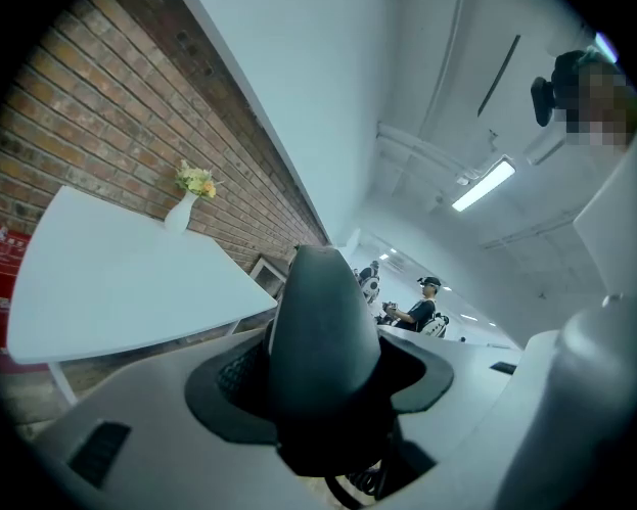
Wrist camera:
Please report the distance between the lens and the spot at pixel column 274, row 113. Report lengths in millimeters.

approx. 525 mm

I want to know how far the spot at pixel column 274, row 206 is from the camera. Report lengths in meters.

approx. 1.154 m

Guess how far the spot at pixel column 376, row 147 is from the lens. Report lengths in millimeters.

approx. 1800 mm

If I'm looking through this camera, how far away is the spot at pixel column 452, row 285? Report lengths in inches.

approx. 98.4 in

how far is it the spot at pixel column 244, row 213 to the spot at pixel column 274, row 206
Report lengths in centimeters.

approx. 27.9 cm

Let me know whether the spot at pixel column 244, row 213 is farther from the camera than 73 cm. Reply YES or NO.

YES

